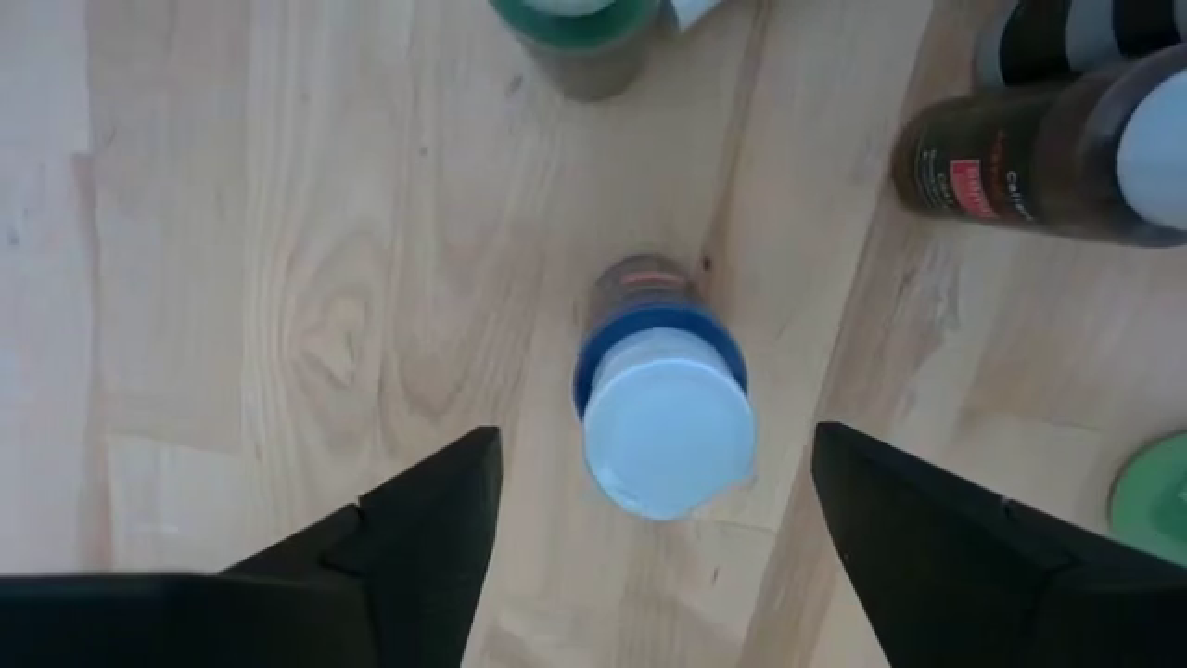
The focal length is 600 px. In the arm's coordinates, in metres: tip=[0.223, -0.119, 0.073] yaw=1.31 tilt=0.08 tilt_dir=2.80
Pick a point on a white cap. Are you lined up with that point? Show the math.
White cap: at (666, 403)
Spot straight below the gripper: (654, 445)
Error right in the image ≈ 0.000 m
Error up in the image ≈ 0.016 m
Image right, in the arm's axes = (cos(yaw), sin(yaw)) = (cos(1.31), sin(1.31)) = (0.258, 0.966)
Image up, in the arm's axes = (-sin(yaw), cos(yaw)) = (-0.966, 0.258)
Move = error right × image right + error up × image up = 0.000 × (0.258, 0.966) + 0.016 × (-0.966, 0.258) = (-0.015, 0.004) m
New position = tip + move = (0.223, -0.119) + (-0.015, 0.004) = (0.208, -0.115) m
Length of the move = √((-0.015)² + 0.004²) = 0.016 m
Lined up (within 0.02 m)? 0.016 < 0.02, so yes
